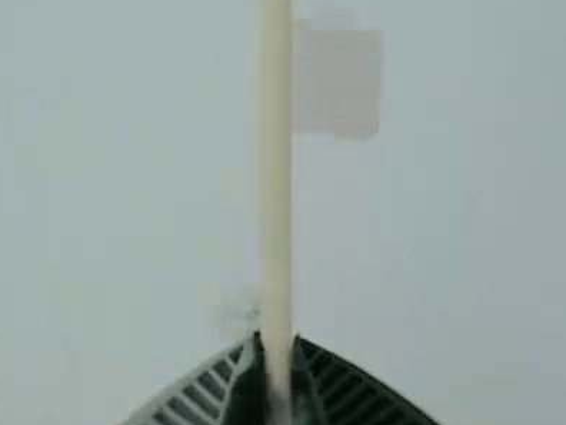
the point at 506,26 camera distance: 346 millimetres
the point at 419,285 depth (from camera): 354 millimetres
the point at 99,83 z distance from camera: 299 millimetres
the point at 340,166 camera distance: 333 millimetres
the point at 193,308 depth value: 323 millimetres
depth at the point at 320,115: 327 millimetres
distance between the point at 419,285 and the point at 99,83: 194 millimetres
